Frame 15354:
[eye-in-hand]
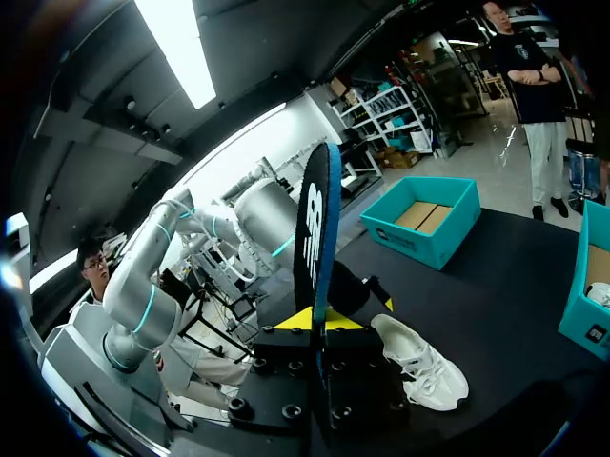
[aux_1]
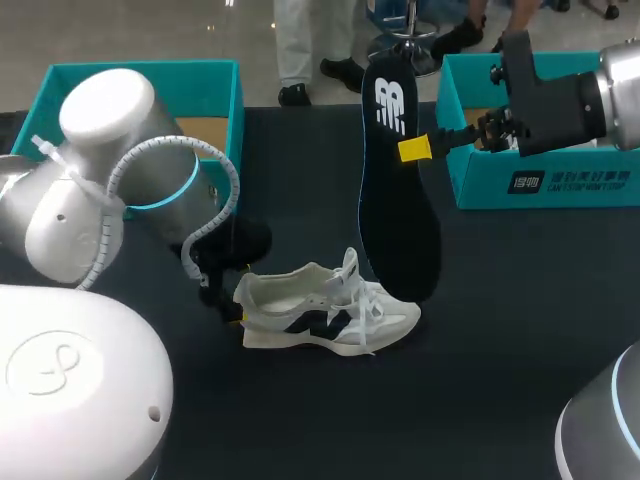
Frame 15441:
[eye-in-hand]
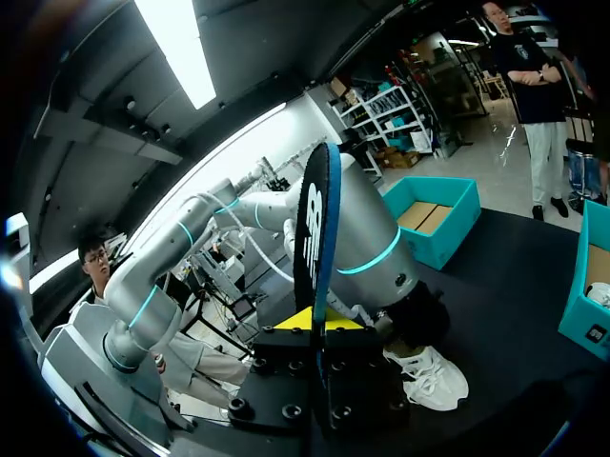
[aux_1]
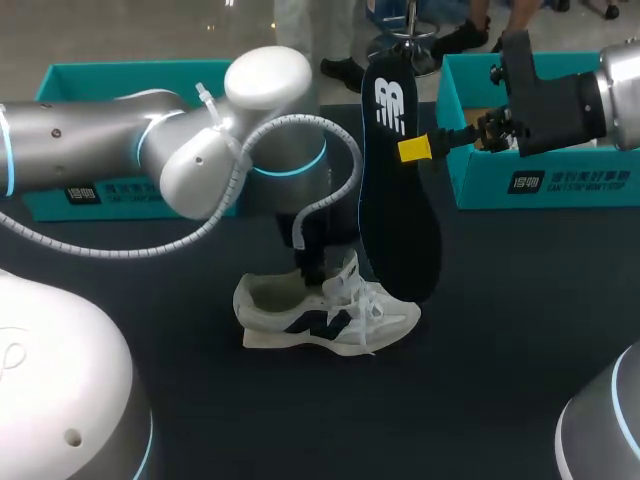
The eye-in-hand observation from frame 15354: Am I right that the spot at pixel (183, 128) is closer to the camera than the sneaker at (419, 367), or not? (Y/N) N
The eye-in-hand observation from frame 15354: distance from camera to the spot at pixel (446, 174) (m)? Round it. It's roughly 2.3m from the lens.
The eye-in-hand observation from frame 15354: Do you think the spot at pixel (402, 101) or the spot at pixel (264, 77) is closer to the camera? I'd say the spot at pixel (402, 101).
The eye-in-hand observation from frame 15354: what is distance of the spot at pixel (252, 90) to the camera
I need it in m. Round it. It's 3.8m away.
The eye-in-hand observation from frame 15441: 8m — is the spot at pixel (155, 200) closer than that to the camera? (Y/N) Y
